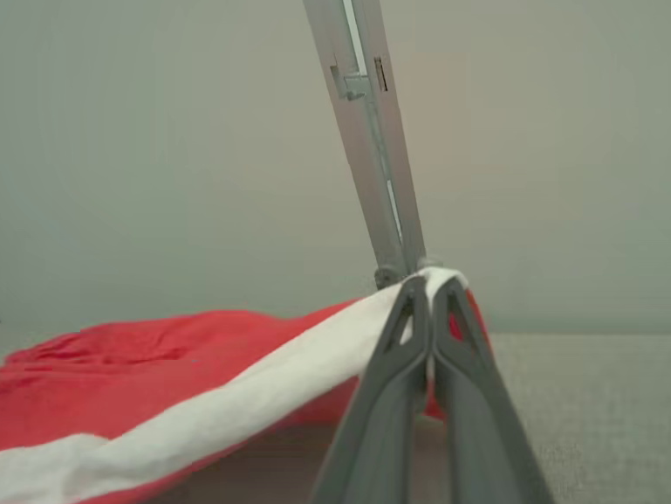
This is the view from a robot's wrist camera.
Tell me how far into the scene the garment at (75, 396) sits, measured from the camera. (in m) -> about 0.233 m
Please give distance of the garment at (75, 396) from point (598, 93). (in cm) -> about 47.4 cm
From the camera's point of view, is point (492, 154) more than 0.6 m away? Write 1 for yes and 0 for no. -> 0
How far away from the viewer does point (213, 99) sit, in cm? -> about 55.2 cm
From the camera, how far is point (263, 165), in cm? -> about 58.6 cm
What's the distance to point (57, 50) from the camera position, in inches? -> about 22.9 in
